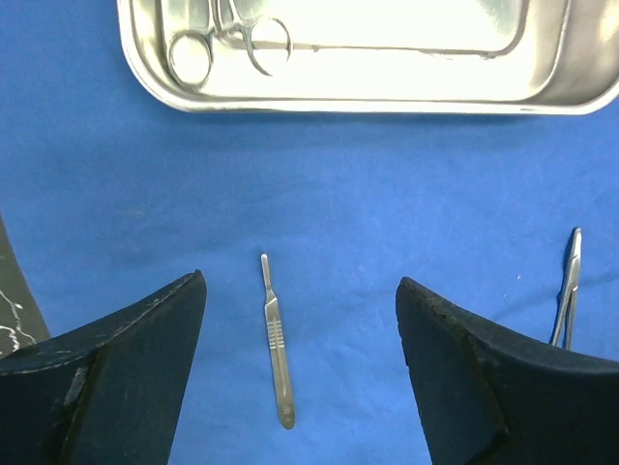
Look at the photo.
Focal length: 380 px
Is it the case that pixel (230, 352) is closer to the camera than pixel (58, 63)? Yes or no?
No
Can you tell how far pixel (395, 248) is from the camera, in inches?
About 9.4 inches
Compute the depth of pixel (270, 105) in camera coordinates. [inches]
About 6.6 inches
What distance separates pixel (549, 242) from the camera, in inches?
About 9.9 inches
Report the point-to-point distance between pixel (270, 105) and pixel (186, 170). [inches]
About 2.7 inches
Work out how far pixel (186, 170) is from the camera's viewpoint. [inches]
About 8.3 inches
